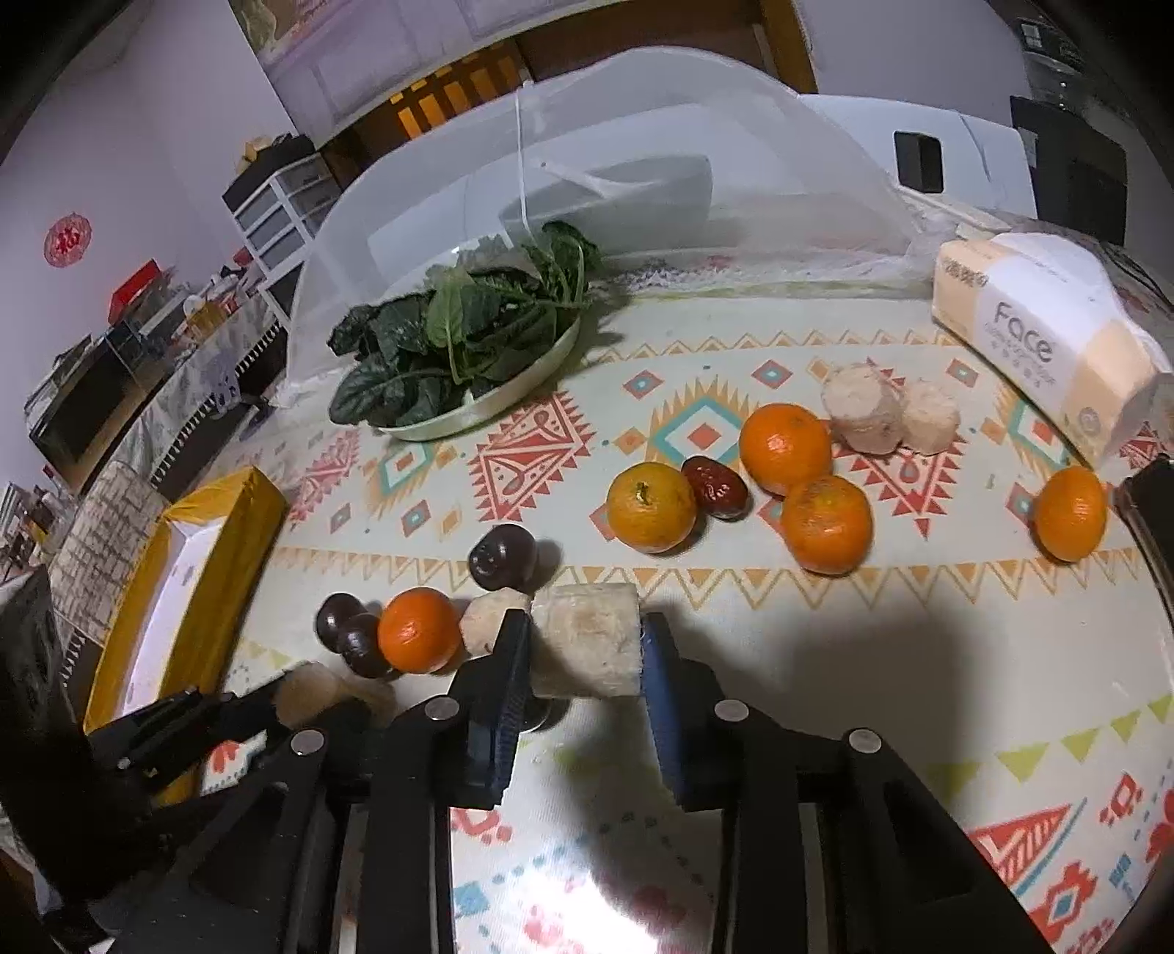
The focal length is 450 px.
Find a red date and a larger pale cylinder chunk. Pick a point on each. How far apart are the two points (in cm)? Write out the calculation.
Red date: pixel (714, 488), depth ≈ 16.1 cm
Larger pale cylinder chunk: pixel (588, 646), depth ≈ 11.6 cm
Difference across the image ≈ 6.5 cm
Depth difference = 16.1 − 11.6 = 4.5 cm
Distance = √(difference across the image² + depth difference²) = √(6.5² + 4.5²) = 7.9 cm
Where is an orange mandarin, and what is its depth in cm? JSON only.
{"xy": [419, 630], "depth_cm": 15.4}
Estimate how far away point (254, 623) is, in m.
0.233
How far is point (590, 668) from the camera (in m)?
0.115
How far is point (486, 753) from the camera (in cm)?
7.1
